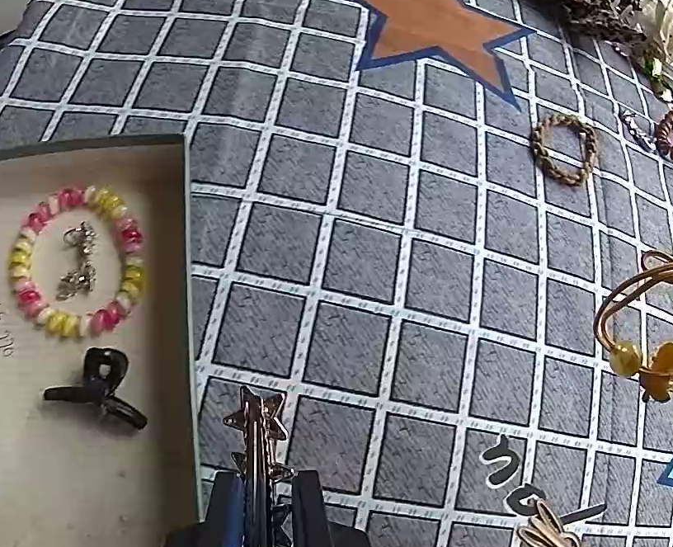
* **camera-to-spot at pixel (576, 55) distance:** 35.8 centimetres
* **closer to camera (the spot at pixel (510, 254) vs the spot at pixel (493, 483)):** The spot at pixel (493, 483)
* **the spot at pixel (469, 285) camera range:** 25.3 centimetres
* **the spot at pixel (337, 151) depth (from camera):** 26.7 centimetres
